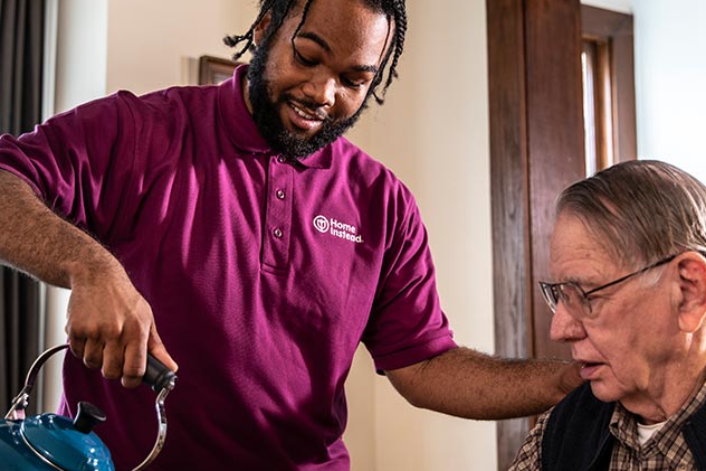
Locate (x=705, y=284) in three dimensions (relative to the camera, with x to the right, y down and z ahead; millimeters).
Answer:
(417, 58, 1451)

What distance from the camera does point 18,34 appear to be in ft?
11.1

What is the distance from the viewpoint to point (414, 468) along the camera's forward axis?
340 centimetres

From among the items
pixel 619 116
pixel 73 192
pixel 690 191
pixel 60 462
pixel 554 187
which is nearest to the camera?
pixel 60 462

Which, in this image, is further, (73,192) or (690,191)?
(73,192)

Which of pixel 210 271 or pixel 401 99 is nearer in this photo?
pixel 210 271

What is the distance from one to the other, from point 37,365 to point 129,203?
566 mm

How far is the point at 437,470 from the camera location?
131 inches

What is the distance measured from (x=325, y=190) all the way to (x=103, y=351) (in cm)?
79

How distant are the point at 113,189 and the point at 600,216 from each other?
75cm

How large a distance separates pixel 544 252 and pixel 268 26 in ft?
4.38

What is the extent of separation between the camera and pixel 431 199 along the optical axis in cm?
343

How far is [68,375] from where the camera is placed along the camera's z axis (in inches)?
71.4

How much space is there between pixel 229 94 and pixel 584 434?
79cm

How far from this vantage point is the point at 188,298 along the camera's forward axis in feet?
5.96

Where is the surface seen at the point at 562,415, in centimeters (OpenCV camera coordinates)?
(28, 24, 164)

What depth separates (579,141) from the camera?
3222 mm

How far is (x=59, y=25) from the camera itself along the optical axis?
344 centimetres

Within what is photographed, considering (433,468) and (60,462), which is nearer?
(60,462)

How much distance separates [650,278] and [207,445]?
2.35ft

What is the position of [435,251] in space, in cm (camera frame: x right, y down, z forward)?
(23, 4, 341)

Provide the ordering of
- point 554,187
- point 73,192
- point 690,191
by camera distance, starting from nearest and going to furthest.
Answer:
point 690,191, point 73,192, point 554,187

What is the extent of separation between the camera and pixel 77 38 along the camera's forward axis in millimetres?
3315
